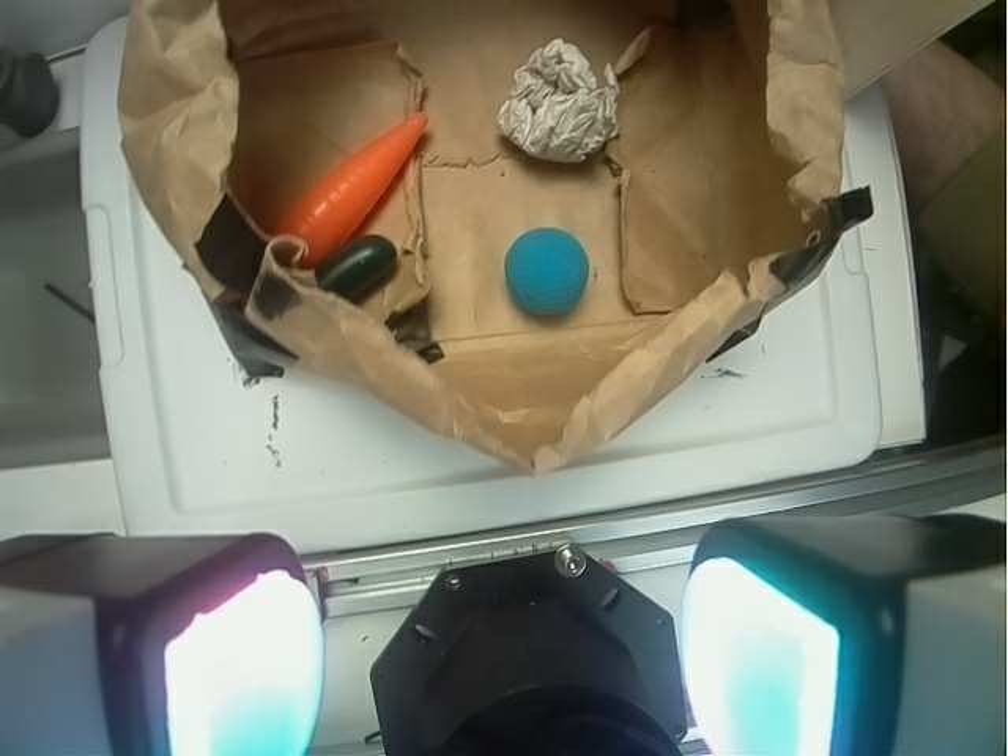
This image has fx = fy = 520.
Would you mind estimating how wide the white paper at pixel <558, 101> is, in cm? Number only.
5.7
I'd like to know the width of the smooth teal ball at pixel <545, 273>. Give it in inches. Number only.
1.5
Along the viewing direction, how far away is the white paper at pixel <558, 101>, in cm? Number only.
23.4
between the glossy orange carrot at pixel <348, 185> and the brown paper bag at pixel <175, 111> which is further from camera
glossy orange carrot
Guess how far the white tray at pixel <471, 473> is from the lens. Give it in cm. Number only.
26.8
